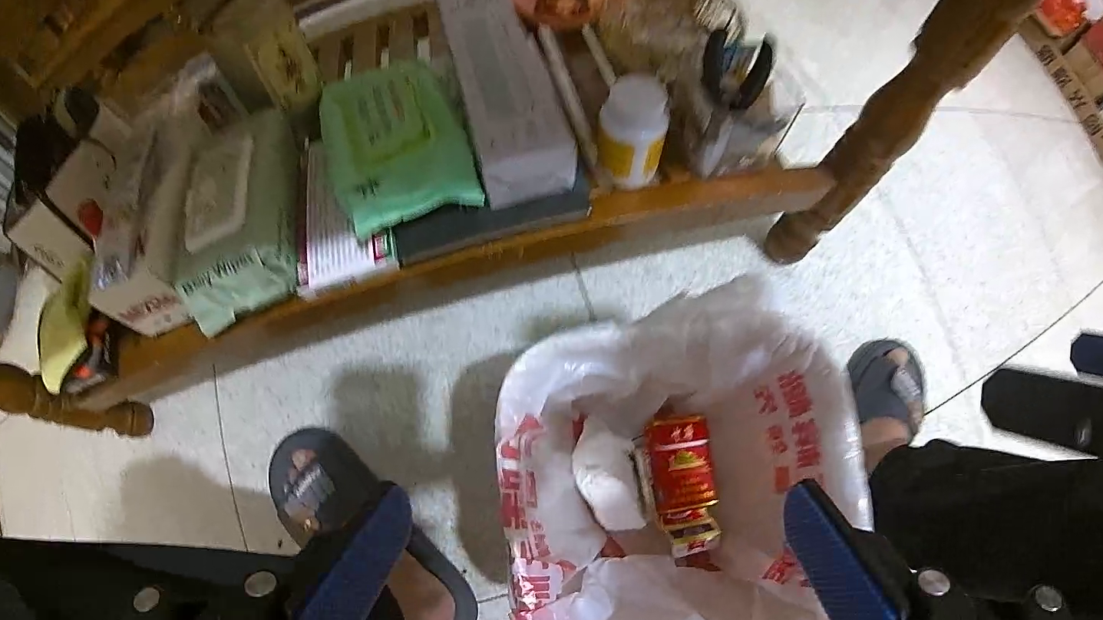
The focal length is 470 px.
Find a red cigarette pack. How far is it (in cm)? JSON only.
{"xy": [681, 469], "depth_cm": 42.3}
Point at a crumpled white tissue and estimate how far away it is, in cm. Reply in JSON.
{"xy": [602, 480], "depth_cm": 40.6}
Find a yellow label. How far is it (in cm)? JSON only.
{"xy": [613, 152], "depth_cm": 31.9}
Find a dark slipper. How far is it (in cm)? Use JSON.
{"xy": [324, 496], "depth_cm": 38.4}
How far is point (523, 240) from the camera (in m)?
0.34
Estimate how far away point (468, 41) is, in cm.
31.5
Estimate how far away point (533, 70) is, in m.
0.31
